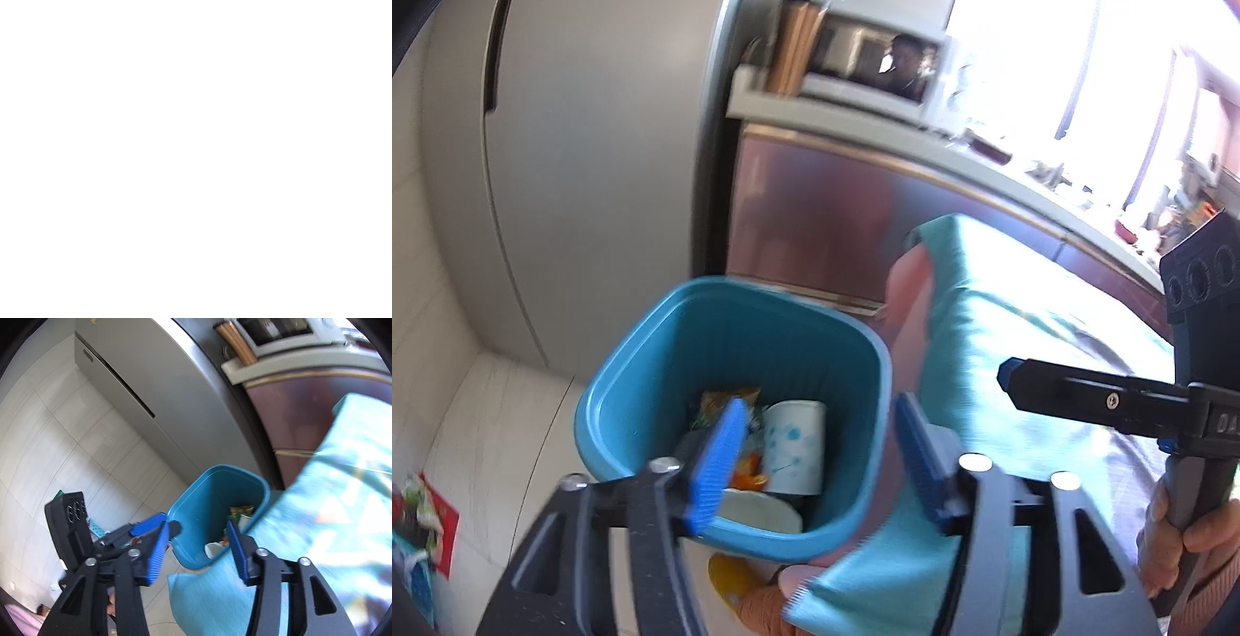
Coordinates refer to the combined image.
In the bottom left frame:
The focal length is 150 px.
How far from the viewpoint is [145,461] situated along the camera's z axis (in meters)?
1.252

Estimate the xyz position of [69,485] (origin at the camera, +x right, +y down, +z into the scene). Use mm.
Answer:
(-1010, -17, 867)

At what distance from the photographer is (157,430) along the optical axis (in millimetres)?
903

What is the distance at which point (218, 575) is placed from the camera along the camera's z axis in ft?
0.443

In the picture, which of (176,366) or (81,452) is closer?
(176,366)

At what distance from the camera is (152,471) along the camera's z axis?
129.9cm

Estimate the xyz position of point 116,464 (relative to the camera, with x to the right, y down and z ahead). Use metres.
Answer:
(-0.662, -0.184, 1.093)

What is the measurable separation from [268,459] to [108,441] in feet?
3.772

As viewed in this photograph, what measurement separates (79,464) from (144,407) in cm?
69.1

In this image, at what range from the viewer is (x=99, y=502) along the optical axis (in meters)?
1.046

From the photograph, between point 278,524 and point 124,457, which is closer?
point 278,524

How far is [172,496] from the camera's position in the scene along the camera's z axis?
143.8cm

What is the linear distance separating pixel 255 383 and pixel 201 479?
15.54 inches

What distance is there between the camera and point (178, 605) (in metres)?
0.135

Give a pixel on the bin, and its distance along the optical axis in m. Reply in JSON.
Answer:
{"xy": [196, 504], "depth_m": 0.407}

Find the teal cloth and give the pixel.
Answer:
(319,513)

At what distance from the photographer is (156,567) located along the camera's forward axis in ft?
0.260

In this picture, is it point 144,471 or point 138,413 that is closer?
point 138,413

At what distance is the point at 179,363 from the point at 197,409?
0.713ft
